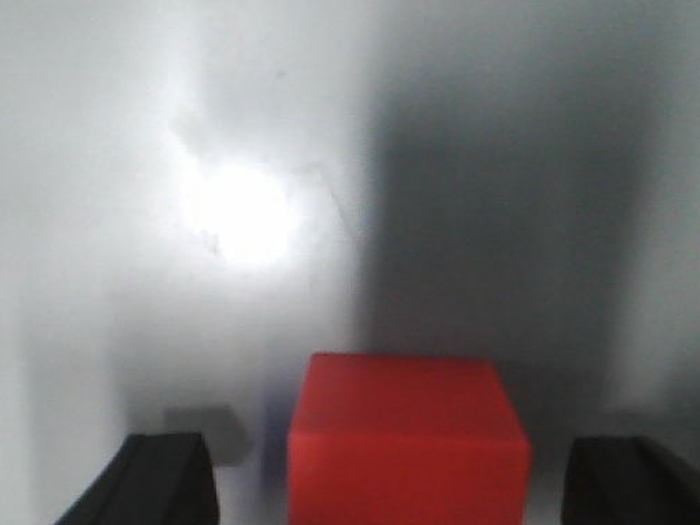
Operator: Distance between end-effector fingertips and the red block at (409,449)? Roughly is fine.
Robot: Estimated at 0.02 m.
